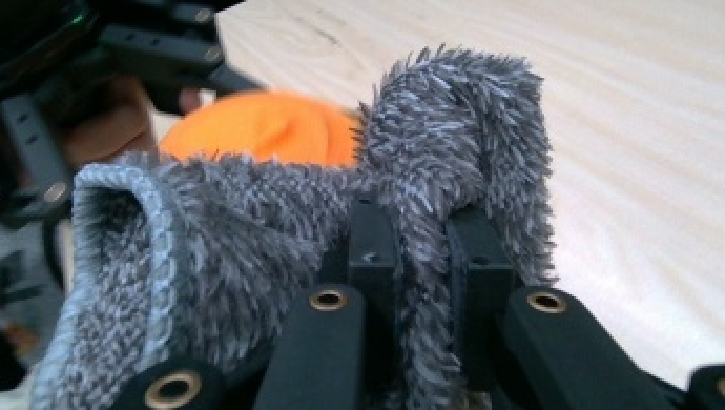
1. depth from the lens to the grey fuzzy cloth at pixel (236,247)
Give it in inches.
about 3.4 in
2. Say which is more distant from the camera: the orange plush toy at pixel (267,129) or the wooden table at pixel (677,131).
the wooden table
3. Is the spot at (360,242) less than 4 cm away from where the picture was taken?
no
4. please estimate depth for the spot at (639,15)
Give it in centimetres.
about 35.3 cm
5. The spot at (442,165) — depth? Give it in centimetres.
about 8.9 cm
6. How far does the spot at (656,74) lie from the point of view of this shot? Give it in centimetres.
about 30.0 cm
